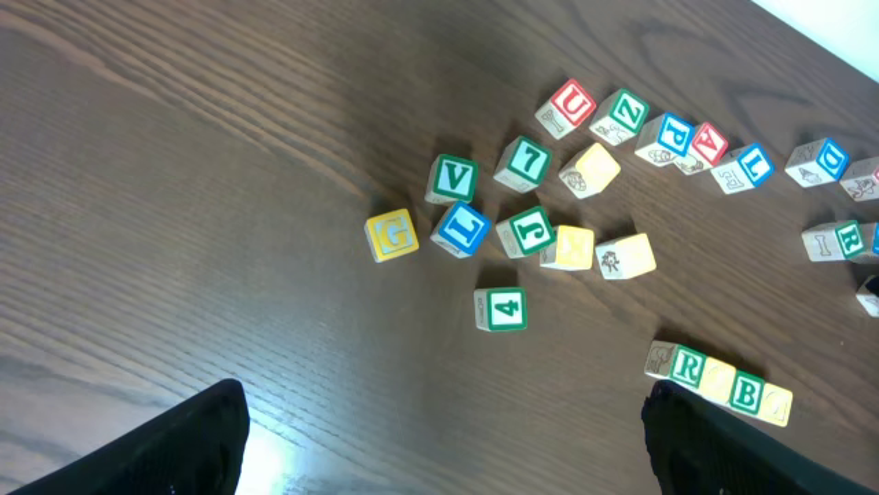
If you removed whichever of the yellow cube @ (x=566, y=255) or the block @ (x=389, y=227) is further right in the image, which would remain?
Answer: the block
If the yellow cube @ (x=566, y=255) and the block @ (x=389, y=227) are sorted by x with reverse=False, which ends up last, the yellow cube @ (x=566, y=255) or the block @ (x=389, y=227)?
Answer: the yellow cube
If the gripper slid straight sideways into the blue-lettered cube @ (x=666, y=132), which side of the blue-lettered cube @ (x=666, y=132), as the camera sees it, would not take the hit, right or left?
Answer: right
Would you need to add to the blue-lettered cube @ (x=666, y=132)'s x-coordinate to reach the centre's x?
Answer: no
